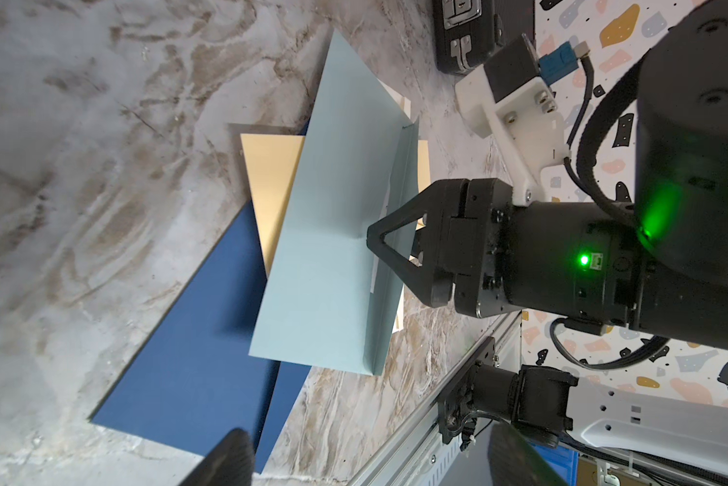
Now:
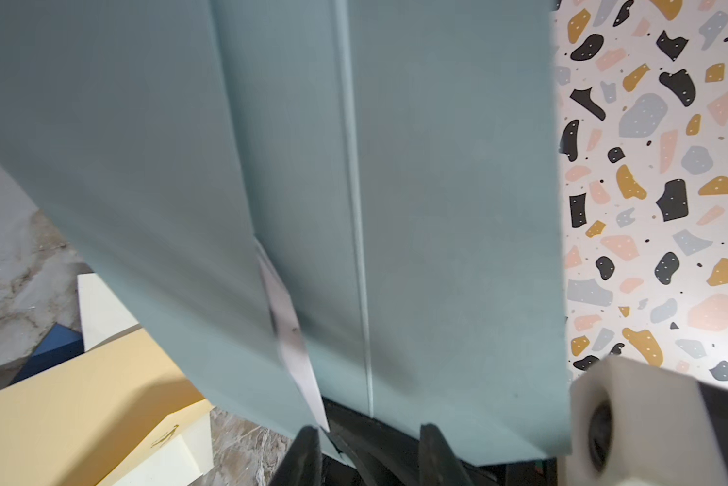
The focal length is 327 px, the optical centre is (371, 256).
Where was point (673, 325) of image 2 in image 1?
out of view
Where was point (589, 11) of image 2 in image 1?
out of view
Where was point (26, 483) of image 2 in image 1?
[307, 252]
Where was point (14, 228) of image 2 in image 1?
out of view
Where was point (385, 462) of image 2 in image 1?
moved
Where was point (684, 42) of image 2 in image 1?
out of view
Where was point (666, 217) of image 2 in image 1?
out of view
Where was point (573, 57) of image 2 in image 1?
out of view
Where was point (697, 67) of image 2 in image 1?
out of view
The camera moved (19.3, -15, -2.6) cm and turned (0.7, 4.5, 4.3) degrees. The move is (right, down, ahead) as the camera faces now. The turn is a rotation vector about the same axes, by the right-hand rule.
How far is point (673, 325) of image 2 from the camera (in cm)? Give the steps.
In image 1: out of view, so can't triangulate
Depth ≈ 52.4 cm
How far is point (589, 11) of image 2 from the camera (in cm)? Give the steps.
In image 1: out of view, so can't triangulate
Depth ≈ 48.2 cm
